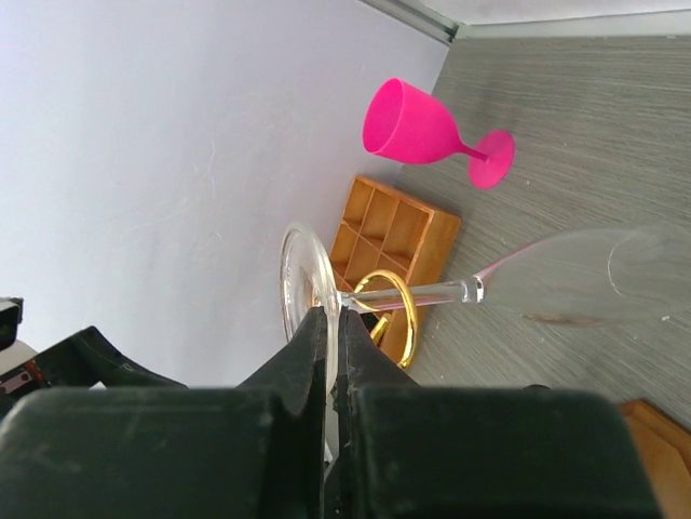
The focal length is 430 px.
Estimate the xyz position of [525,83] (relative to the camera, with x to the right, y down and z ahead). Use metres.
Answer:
(0.222, -0.216, 0.504)

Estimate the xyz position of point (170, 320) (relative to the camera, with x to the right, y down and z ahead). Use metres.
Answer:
(-0.313, 0.103, 0.780)

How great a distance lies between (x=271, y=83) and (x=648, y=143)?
0.50 metres

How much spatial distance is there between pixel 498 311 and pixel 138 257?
1.865 ft

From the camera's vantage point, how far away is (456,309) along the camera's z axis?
1.786 feet

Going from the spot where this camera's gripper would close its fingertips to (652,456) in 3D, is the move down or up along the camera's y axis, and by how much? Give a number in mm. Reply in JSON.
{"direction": "down", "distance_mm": 125}

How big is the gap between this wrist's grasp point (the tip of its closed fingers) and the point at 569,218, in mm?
363

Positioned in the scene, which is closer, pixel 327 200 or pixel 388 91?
pixel 388 91

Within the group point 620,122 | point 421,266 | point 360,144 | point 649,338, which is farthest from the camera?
point 360,144

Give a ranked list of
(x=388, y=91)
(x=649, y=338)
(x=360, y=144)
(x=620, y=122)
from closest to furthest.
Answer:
(x=649, y=338) < (x=620, y=122) < (x=388, y=91) < (x=360, y=144)

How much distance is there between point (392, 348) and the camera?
598 millimetres

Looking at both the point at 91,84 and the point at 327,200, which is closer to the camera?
the point at 91,84

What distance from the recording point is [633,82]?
15.20 inches

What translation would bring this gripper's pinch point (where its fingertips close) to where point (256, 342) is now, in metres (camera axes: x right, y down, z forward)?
(-0.168, 0.141, 0.717)

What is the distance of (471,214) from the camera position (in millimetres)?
549

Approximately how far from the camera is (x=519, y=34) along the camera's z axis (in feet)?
1.73

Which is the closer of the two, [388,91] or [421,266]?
[388,91]

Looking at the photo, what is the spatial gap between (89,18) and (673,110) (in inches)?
26.00

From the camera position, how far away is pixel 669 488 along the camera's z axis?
0.30 meters

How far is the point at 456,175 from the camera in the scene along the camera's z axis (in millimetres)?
588

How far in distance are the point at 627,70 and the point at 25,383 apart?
23.38 inches

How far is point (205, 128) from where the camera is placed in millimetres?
650

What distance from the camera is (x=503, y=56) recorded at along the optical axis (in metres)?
0.55

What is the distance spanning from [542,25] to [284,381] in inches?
22.64

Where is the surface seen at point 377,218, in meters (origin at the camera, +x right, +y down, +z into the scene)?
(0.063, -0.076, 0.712)

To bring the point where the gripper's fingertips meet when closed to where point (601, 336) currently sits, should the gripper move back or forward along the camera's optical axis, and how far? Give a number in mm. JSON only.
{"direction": "forward", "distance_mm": 223}

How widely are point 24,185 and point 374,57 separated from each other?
56.1cm
